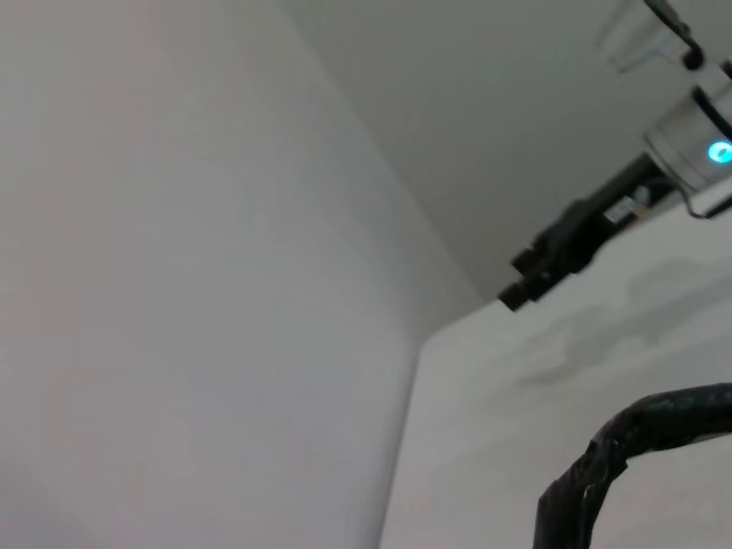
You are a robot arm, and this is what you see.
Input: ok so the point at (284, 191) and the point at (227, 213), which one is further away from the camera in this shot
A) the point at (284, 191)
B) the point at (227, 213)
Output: A) the point at (284, 191)
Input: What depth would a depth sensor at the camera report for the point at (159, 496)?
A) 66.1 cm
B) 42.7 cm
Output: B) 42.7 cm
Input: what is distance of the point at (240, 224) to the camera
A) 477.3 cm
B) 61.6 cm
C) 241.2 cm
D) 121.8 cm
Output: B) 61.6 cm
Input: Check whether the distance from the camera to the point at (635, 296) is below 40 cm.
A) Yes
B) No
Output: B) No
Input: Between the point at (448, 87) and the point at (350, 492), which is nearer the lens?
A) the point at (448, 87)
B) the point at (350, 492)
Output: B) the point at (350, 492)
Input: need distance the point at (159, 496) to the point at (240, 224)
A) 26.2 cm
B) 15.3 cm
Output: A) 26.2 cm
